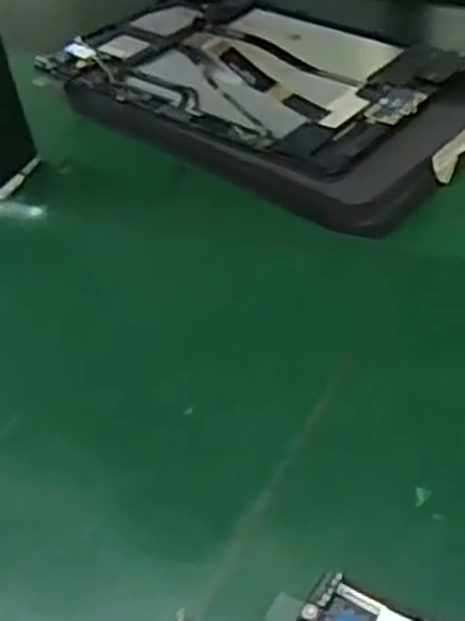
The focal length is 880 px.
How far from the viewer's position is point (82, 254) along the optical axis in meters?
0.470

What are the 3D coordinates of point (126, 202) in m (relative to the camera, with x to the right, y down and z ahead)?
(-0.057, -0.058, 0.488)

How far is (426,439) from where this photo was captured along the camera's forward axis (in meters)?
0.342

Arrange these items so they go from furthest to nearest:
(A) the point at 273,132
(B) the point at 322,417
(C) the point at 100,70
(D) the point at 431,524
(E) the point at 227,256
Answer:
(C) the point at 100,70, (A) the point at 273,132, (E) the point at 227,256, (B) the point at 322,417, (D) the point at 431,524

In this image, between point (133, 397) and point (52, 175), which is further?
point (52, 175)

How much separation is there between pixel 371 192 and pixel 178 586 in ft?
0.745

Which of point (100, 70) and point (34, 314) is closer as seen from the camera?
point (34, 314)

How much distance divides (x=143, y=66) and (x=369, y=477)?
340 mm

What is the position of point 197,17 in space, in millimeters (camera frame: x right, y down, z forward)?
(-23, -197, 604)

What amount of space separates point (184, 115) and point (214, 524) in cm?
26.8

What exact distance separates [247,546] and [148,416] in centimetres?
8.4

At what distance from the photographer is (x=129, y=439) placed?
0.370 meters

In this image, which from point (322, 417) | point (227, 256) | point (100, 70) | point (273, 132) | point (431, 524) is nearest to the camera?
point (431, 524)

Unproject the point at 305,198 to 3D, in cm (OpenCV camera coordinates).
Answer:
(3.8, -5.7, 45.3)

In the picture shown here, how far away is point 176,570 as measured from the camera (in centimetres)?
31.5

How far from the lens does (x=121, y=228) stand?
0.475m

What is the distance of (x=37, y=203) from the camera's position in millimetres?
497

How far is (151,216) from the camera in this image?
0.476 meters

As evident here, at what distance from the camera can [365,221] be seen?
44.2 centimetres

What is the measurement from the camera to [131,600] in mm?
310

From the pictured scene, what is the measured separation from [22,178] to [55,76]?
104 millimetres

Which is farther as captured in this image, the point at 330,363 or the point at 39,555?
the point at 330,363

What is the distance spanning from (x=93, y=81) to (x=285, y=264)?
0.690 ft
